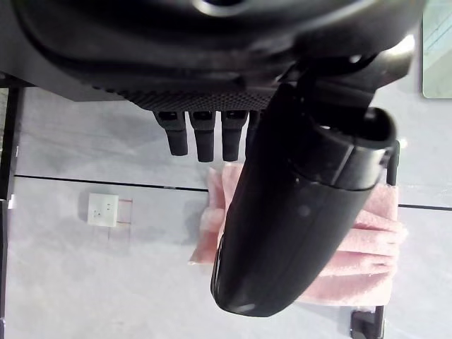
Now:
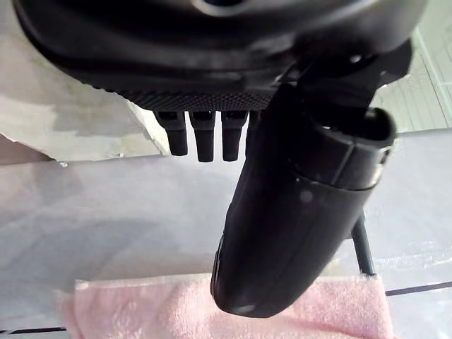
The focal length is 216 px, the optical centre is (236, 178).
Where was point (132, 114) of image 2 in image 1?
hidden
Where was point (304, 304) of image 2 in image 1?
hidden
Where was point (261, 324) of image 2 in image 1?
hidden
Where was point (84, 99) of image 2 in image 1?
hidden
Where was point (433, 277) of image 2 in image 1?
[443, 202]
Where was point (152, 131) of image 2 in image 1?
hidden
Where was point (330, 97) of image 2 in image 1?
on the gripper
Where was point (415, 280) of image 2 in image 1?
[428, 201]
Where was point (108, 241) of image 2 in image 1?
hidden
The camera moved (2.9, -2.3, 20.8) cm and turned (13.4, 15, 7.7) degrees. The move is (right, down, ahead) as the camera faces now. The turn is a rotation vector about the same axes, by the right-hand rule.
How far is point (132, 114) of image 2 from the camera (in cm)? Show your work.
In image 1: hidden, so can't triangulate
Estimated depth: about 21.8 cm
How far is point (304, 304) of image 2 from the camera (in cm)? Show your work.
In image 1: hidden, so can't triangulate
Estimated depth: about 22.3 cm
